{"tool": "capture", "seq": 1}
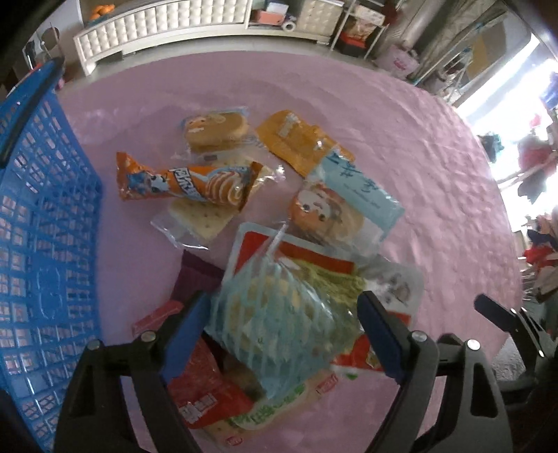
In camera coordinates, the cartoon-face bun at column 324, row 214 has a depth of 134 millimeters.
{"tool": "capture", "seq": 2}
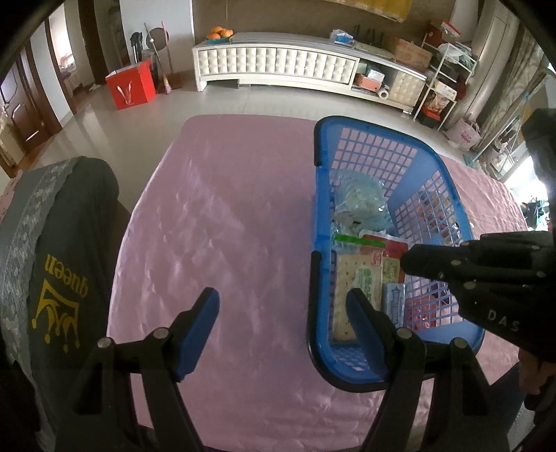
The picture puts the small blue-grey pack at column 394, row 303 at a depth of 220 millimeters.
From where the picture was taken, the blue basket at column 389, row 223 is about 248 millimeters away.
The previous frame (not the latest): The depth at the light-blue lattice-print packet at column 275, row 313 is 101 millimeters.
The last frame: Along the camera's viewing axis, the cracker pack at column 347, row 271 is 233 millimeters out.
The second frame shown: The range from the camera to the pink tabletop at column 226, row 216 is 287 millimeters.
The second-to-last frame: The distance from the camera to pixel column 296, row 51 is 966 millimeters.
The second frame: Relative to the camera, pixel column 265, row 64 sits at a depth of 1101 millimeters.
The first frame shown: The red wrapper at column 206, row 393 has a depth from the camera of 98 millimeters.
